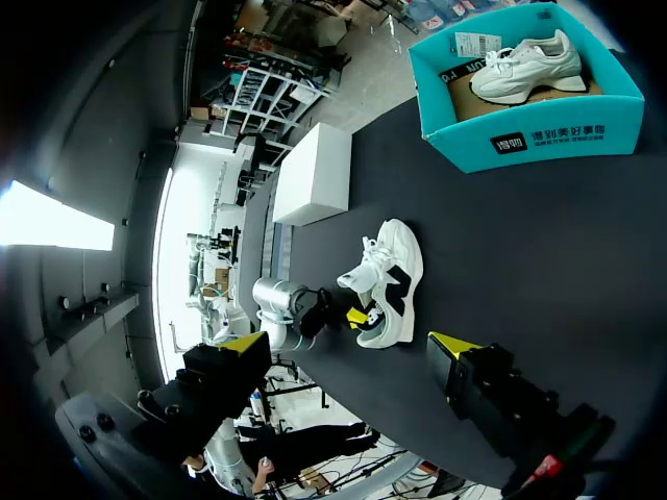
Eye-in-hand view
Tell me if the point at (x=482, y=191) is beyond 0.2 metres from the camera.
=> yes
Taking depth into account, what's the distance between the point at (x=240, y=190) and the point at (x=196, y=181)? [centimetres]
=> about 146.1 centimetres
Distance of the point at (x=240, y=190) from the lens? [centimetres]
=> about 348.0 centimetres
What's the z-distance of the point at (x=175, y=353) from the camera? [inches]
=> about 61.3 inches
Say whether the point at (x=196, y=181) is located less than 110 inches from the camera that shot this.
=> no
